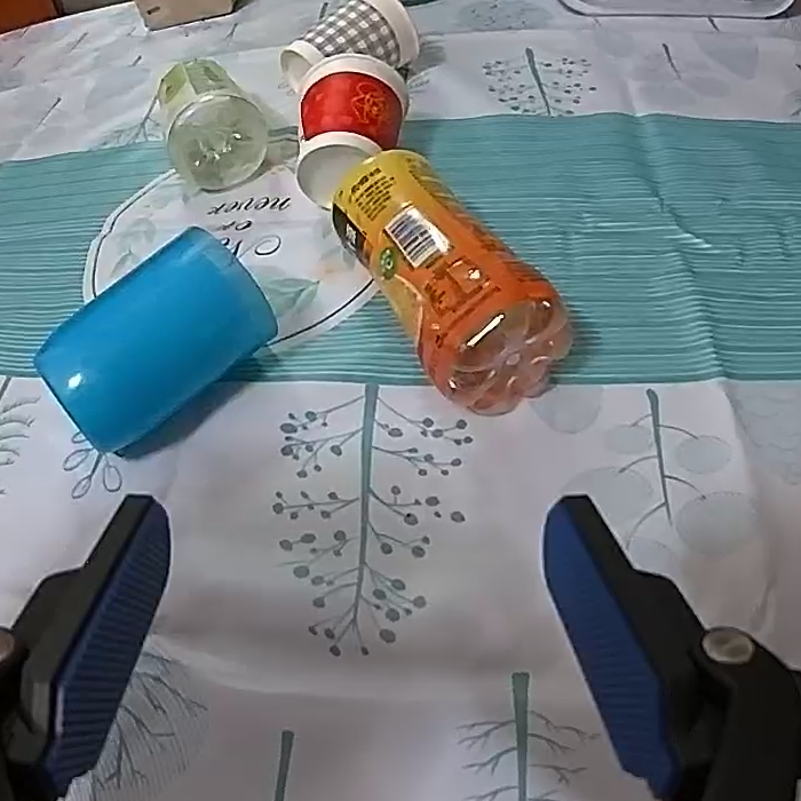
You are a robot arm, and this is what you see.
[request] width of the orange juice bottle at 483,322 (inches)?
[reply] 2.1 in
[request] Tell me if the blue cup at 184,316 is wider than 1.6 in. Answer yes or no.
[reply] yes
[request] Need to know how long the blue cup at 184,316 is before moving on. Report lengths in inches.
[reply] 3.9 in
[request] Please work out how wide the red paper cup at 350,94 is. Report lengths in inches.
[reply] 2.4 in
[request] The orange juice bottle at 483,322 and the leaf-print cloth at 356,792: which of them is farther from the lens?
[reply] the orange juice bottle
[request] Give an estimate of the distance between the orange juice bottle at 483,322 and the blue cup at 184,316. Report lengths in inches.
[reply] 5.0 in
